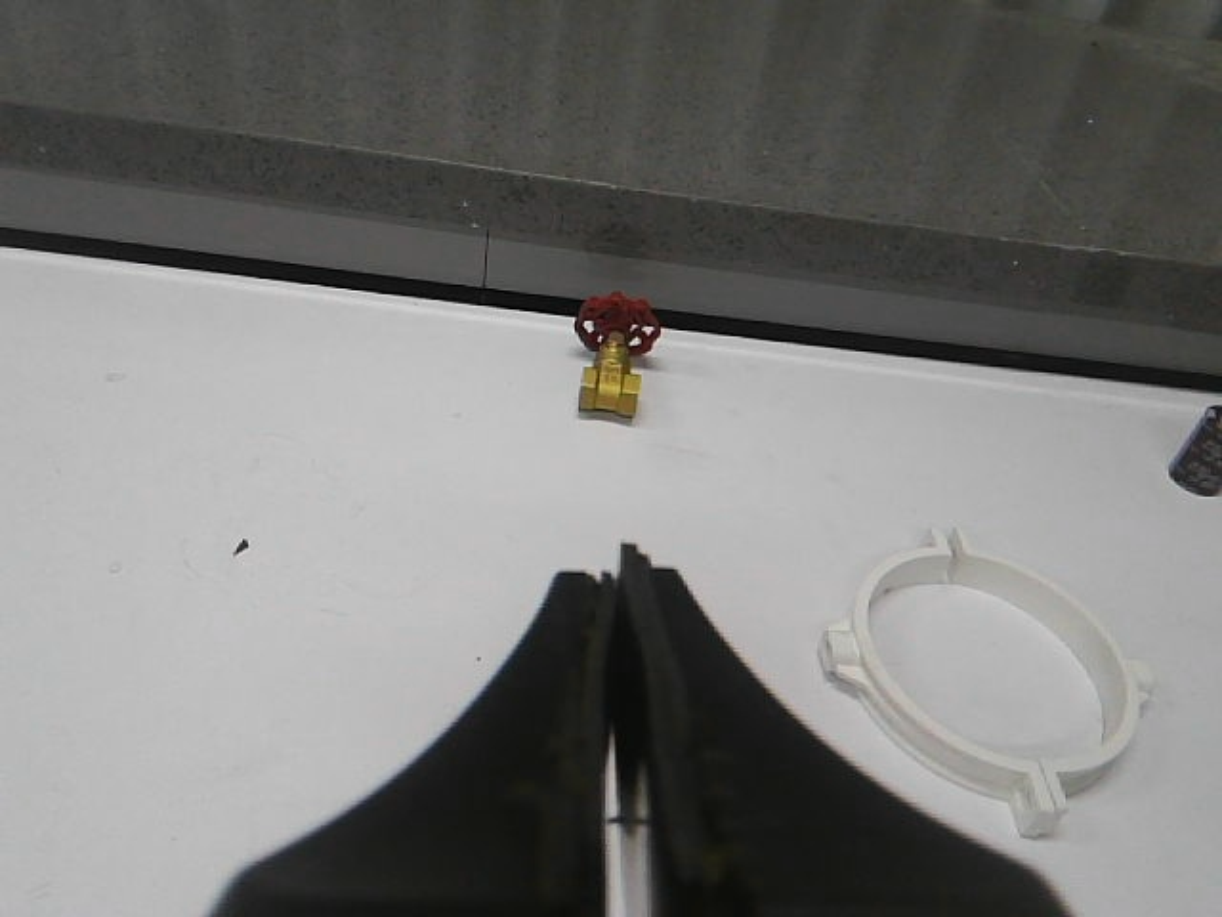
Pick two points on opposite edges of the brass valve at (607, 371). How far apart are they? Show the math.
Real size ≈ 3.1 cm
Endpoints: (587, 368), (640, 377)
Size in pixels = sqrt((640 - 587)^2 + (377 - 368)^2) = 54 px
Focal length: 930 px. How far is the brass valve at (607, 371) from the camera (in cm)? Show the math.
Depth = focal length * real size / size in pixels = 930 * 3.1 / 54 = 53.4 cm
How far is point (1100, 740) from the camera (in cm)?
40.8
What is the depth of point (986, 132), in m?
0.695
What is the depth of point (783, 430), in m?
0.551
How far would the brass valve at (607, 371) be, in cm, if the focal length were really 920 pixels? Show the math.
Depth = focal length * real size / size in pixels = 920 * 3.1 / 54 = 52.8 cm
